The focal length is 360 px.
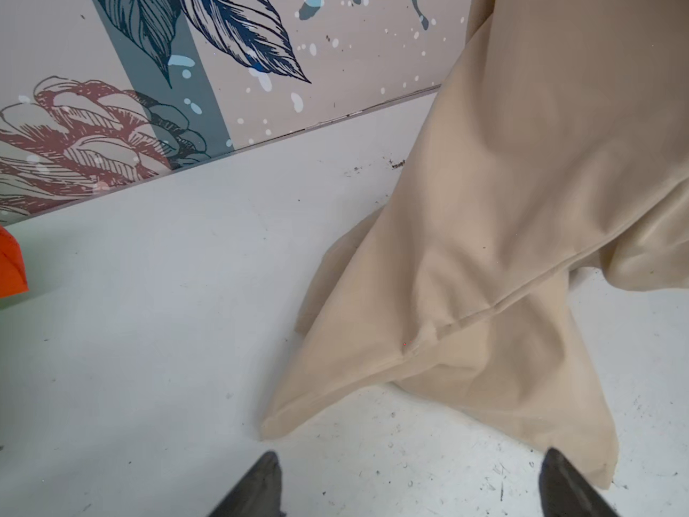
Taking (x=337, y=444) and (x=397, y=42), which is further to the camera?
(x=397, y=42)

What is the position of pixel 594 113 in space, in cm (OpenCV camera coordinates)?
(10.4, -5.6, 13.3)

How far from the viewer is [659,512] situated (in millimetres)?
224

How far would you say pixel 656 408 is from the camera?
0.267 meters

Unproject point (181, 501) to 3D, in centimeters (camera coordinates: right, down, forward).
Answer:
(-10.8, 15.7, 27.2)

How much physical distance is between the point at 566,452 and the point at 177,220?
454mm

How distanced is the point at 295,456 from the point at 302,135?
42.9 cm

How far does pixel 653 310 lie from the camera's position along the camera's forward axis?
0.325 meters

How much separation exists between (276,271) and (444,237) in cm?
24.4

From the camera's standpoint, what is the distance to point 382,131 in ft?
1.864

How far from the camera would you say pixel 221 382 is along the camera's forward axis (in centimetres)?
32.5

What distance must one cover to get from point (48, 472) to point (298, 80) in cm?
50.5

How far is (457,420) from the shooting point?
0.922 ft

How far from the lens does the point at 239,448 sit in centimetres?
29.0

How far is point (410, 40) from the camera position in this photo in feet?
2.047

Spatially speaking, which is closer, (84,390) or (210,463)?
(210,463)

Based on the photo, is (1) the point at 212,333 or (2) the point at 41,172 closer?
(1) the point at 212,333
